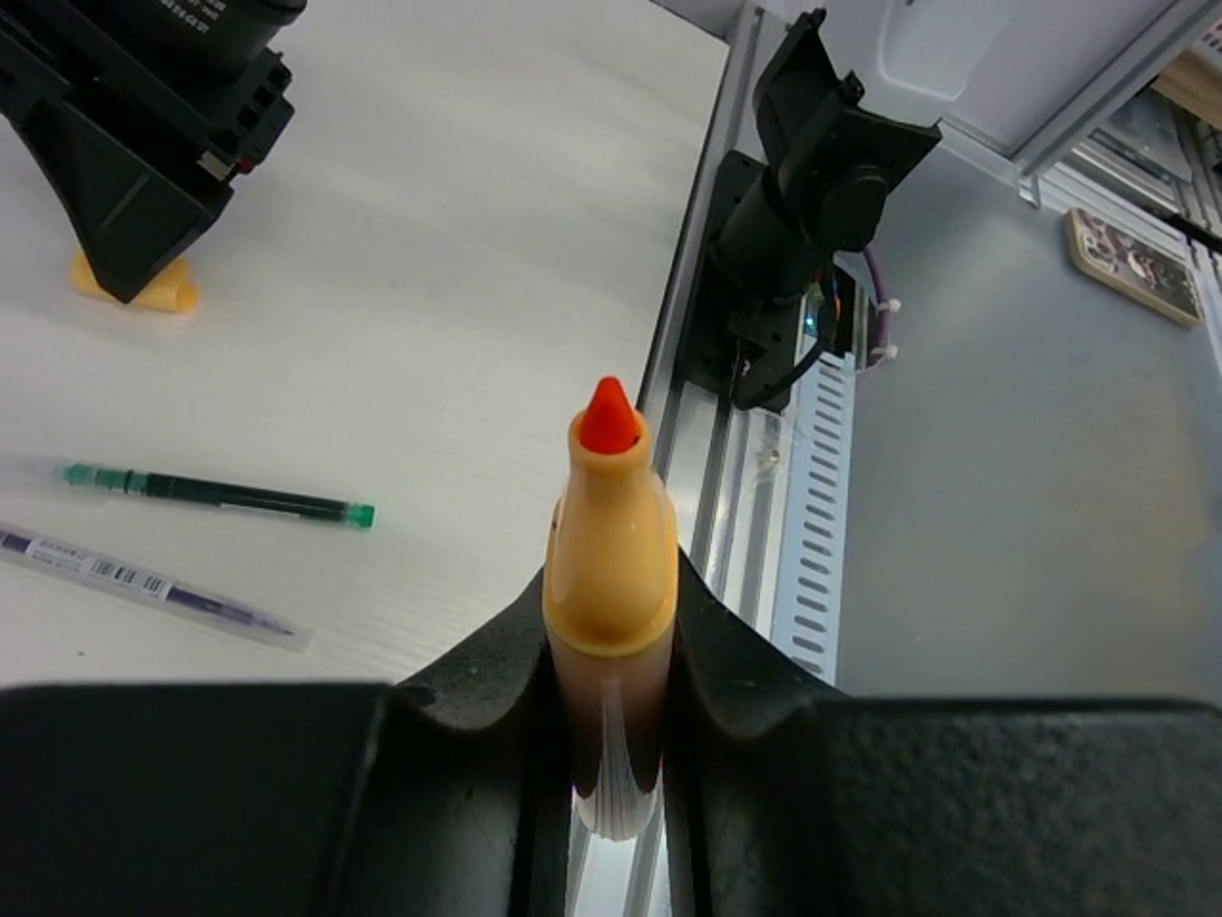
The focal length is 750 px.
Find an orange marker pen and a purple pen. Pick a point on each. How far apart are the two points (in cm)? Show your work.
Orange marker pen: pixel (613, 545), depth ≈ 7.5 cm
Purple pen: pixel (41, 553), depth ≈ 26.4 cm
Difference across the image ≈ 20.8 cm
Depth difference = 26.4 − 7.5 = 18.9 cm
Distance = √(difference across the image² + depth difference²) = √(20.8² + 18.9²) = 28.1 cm
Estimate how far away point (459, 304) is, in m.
0.384
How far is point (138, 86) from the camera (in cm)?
23.9
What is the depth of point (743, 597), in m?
0.372
